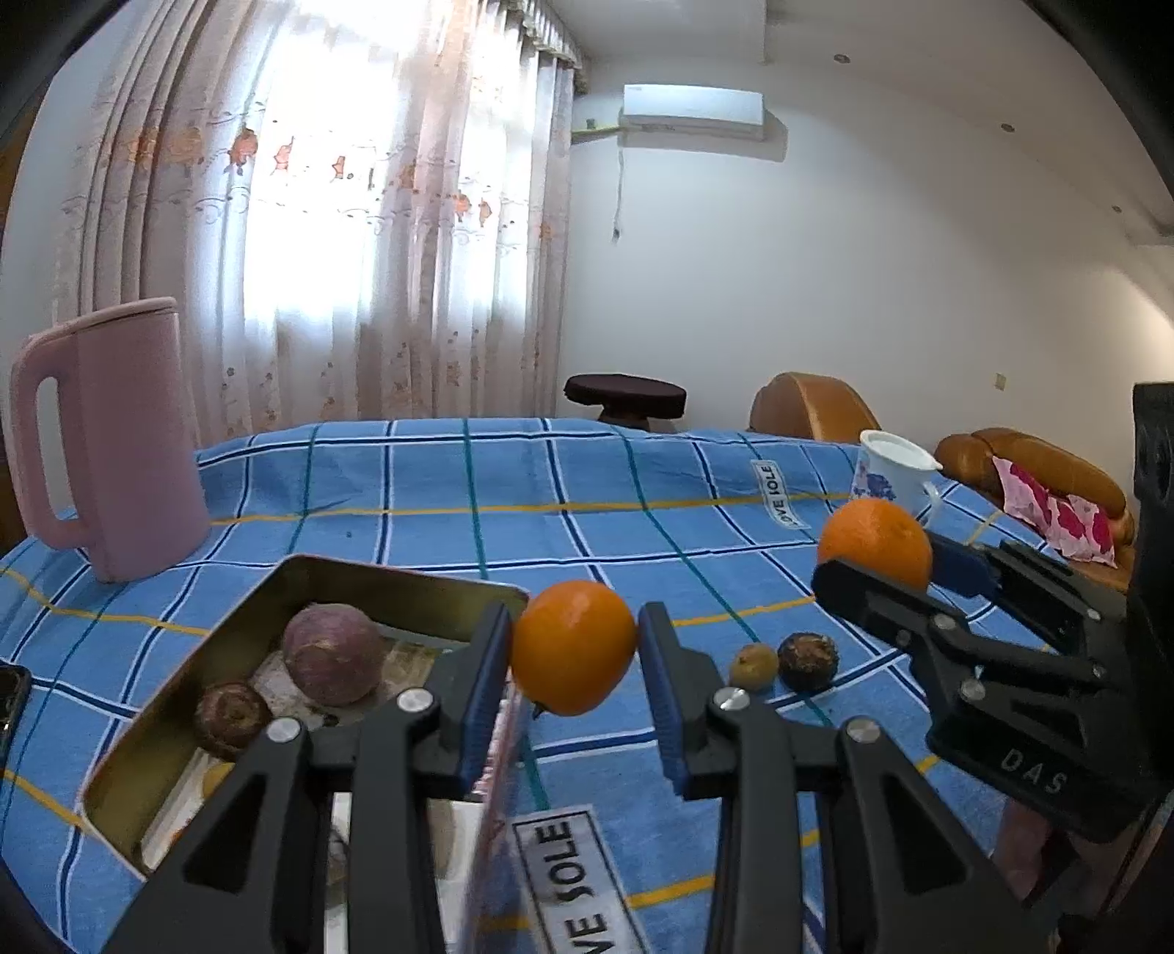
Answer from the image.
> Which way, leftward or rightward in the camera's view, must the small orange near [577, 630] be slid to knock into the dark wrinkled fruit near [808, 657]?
Rightward
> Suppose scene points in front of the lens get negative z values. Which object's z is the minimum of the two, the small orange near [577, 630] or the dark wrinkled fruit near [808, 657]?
The dark wrinkled fruit
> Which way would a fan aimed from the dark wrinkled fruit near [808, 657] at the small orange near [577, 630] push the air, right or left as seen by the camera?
Left
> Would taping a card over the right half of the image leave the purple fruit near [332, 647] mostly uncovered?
Yes
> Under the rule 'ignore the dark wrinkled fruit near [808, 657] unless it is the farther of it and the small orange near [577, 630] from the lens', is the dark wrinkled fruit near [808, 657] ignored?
No
